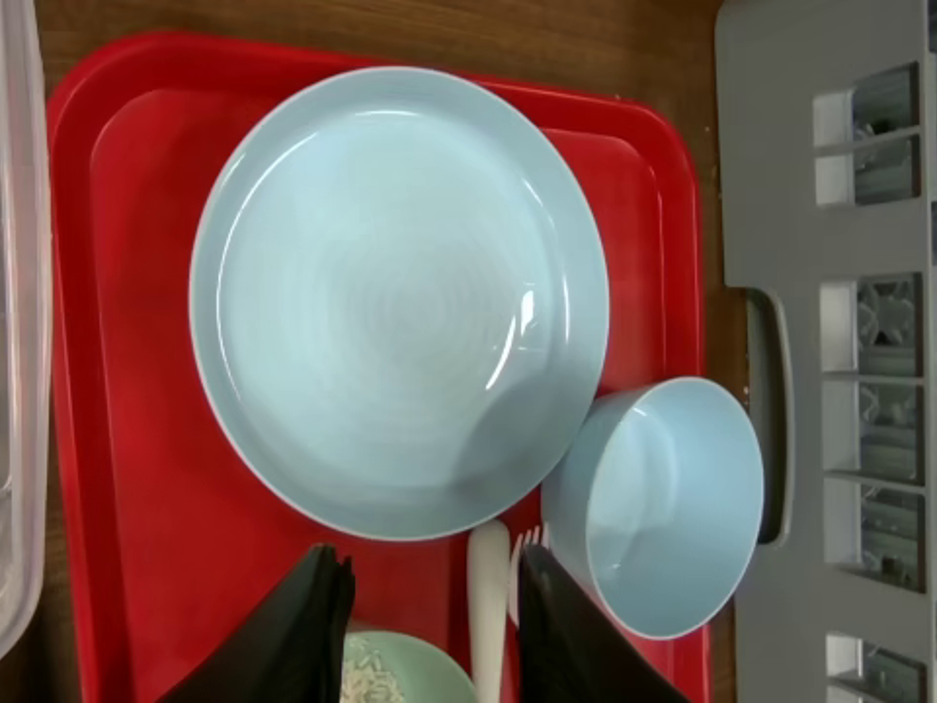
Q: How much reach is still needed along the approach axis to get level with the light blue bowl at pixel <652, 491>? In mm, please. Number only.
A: 201
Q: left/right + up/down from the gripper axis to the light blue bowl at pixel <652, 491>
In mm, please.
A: right: 117 and down: 143
